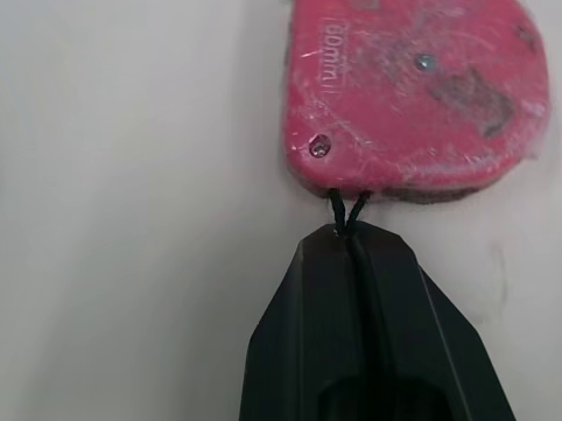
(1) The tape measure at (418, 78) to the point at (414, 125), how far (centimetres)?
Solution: Somewhere around 1.1 centimetres.
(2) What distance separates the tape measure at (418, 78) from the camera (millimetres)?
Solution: Approximately 95 millimetres.
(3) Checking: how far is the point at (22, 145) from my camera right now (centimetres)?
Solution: 10.8 centimetres from the camera.
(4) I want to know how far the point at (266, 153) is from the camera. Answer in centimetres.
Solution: That's 10.7 centimetres.
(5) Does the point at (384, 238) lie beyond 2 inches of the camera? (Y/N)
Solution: Y
